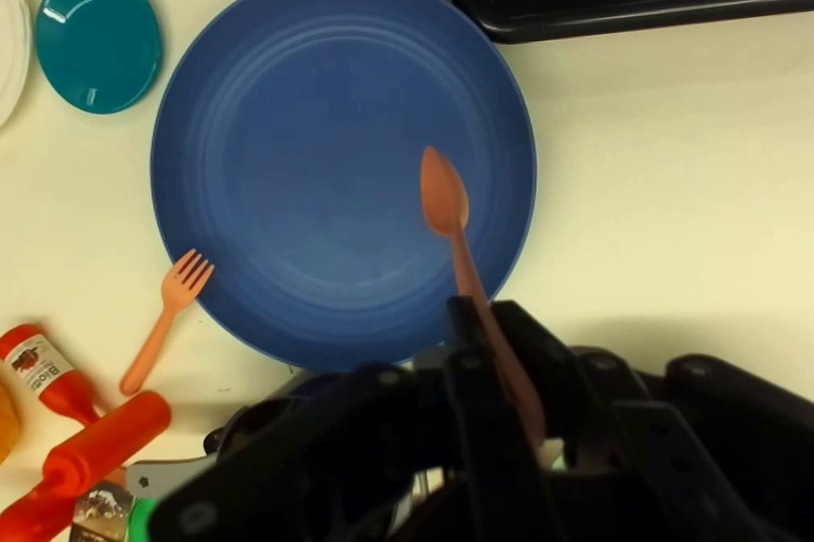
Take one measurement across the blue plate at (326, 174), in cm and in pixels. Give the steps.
Real span ≈ 23.6 cm
Opposite edges: (211, 278), (489, 42)
Apparent span = √((489 - 211)² + (278 - 42)²) = 365 px
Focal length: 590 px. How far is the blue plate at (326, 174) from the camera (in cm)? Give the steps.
Depth = focal length × real span / apparent span = 590 × 23.6 / 365 = 38.1 cm
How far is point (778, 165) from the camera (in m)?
0.34
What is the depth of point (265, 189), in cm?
40.7
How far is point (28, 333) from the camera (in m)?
0.45
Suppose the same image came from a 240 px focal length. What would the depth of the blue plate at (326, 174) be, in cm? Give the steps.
Depth = focal length × real span / apparent span = 240 × 23.6 / 365 = 15.5 cm
